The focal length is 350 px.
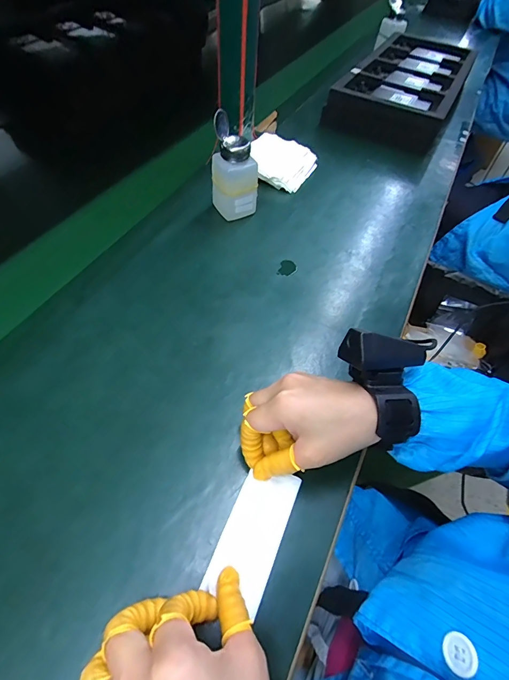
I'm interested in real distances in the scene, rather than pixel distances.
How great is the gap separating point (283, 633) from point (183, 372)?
23.3 cm

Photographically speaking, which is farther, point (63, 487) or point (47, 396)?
point (47, 396)

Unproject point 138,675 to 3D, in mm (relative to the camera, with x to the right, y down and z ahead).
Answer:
(-65, 187, 197)

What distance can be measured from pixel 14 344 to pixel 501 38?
1.582 m

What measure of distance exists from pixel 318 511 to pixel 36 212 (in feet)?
3.386

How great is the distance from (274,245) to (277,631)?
42.1 centimetres

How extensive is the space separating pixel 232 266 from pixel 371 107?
1.464ft

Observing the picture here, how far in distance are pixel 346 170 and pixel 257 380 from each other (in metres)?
0.448

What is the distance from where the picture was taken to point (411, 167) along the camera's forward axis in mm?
656

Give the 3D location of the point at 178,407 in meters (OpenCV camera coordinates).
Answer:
(-0.075, 0.067, 0.351)

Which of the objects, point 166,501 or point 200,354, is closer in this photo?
point 166,501

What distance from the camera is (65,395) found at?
1.147 ft

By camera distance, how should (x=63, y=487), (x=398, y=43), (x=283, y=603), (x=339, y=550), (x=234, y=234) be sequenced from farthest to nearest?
1. (x=398, y=43)
2. (x=234, y=234)
3. (x=339, y=550)
4. (x=63, y=487)
5. (x=283, y=603)

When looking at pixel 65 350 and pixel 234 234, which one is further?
pixel 234 234

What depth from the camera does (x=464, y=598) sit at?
217 millimetres

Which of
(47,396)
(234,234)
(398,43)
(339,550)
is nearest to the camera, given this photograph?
(47,396)

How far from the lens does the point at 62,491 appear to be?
0.986 ft

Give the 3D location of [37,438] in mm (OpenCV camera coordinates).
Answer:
(-198, 90, 322)

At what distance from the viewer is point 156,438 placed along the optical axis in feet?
1.093

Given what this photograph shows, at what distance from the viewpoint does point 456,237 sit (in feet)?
2.772

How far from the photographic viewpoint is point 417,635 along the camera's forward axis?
0.226 m

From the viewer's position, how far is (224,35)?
0.479m

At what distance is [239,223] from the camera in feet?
1.720
